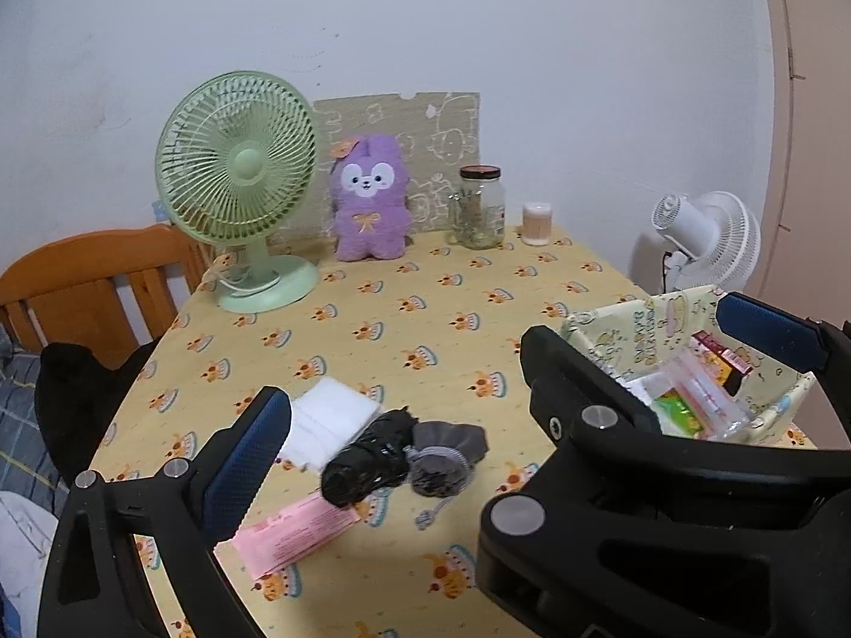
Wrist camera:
**If you nudge a selection box from the purple plush toy to the green desk fan on this image using arrow keys, do you press right or left?
A. left B. right**
A.

**To make 'the pink packet near (267,545) is ___ the camera than the purple plush toy' true, which would you put in the blank, farther from or closer to?
A. farther from B. closer to**
B.

**Would a person facing the camera need to reach to their left to get the green desk fan?
A. yes B. no**
B.

**If the image were displayed upside down on a monitor, which of the purple plush toy or the pink packet near (267,545) would a viewer see further down the screen?
A. the pink packet B. the purple plush toy**
B.

**Which side border of the image, right or left, has more space between it and the pink packet near (267,545)?
A. right B. left**
A.

**If this photo were rotated 180 degrees, which would then sit nearer the top edge, the pink packet near (267,545) or the green desk fan?
A. the green desk fan B. the pink packet**
B.

